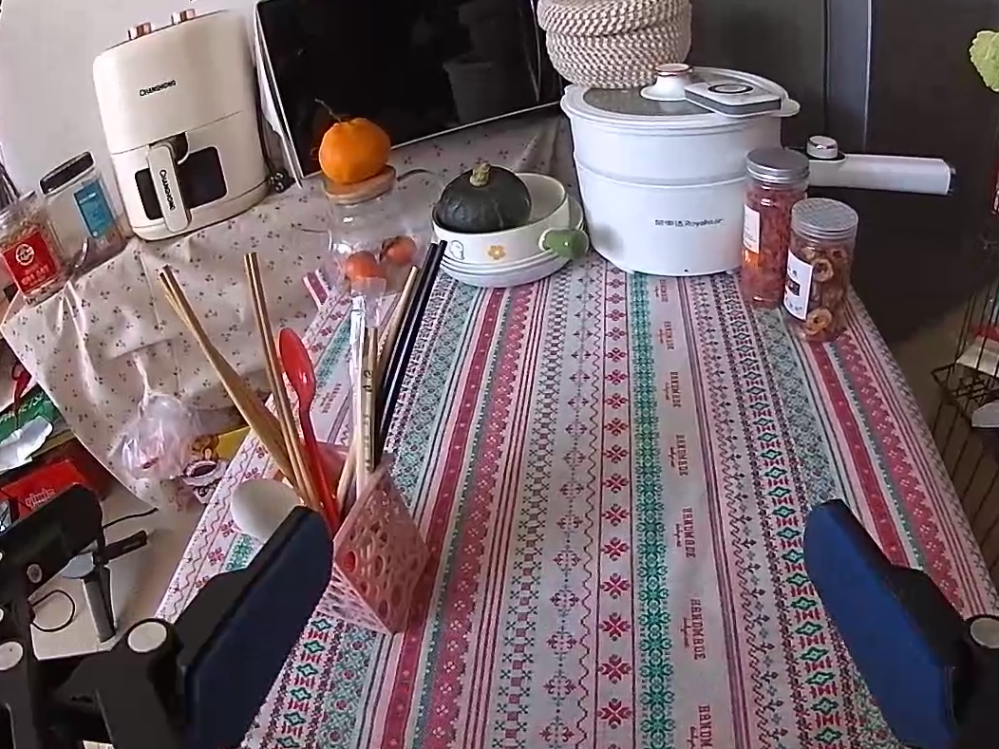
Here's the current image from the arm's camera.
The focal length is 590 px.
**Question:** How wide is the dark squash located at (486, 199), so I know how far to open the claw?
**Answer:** about 9.4cm

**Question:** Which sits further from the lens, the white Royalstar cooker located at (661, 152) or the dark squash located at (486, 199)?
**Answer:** the dark squash

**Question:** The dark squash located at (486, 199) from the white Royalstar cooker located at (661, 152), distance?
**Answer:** about 18.9cm

